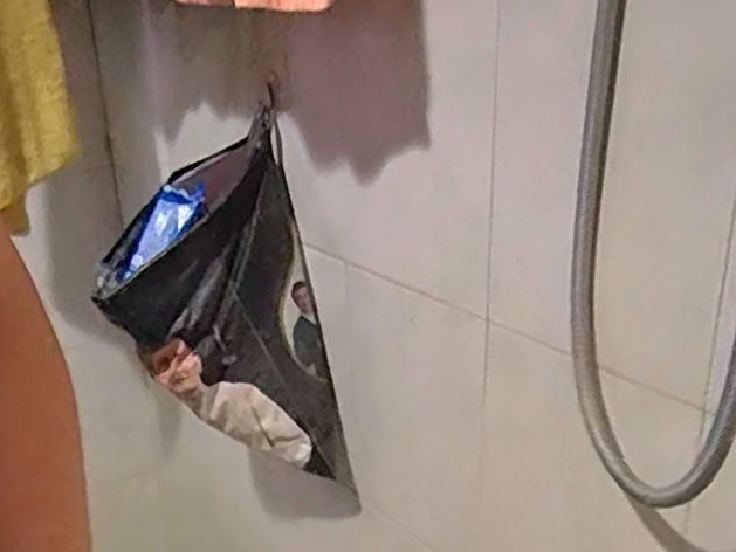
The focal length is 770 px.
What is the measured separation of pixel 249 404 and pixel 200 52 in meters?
0.434

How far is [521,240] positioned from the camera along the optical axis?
0.622 meters

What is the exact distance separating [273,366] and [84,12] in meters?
0.656

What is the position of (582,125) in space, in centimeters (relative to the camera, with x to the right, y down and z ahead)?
(15.3, -10.8, 55.1)

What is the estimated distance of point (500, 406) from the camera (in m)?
0.691

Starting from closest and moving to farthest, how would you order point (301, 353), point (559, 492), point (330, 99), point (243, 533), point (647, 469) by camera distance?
1. point (647, 469)
2. point (559, 492)
3. point (330, 99)
4. point (301, 353)
5. point (243, 533)

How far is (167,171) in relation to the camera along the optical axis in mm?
1078

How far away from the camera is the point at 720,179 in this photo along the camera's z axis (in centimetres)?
49.9

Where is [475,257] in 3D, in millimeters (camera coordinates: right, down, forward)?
(93, -16, 667)

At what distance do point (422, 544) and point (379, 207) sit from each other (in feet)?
1.251

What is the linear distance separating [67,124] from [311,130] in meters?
0.313

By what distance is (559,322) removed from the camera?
23.93 inches

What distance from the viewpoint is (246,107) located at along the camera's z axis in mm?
908

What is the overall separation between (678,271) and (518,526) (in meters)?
0.300

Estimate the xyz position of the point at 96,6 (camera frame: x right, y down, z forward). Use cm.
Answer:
(-39.3, -39.0, 111.3)

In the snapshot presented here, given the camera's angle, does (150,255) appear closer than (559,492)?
No

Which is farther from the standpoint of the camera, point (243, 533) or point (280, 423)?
point (243, 533)

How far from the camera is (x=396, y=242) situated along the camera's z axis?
0.744m

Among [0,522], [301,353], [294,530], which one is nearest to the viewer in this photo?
[0,522]

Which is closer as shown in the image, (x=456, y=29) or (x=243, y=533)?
(x=456, y=29)

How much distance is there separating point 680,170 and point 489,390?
0.262 meters

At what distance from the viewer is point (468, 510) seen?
0.767 meters

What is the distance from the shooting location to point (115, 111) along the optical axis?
1.160 meters
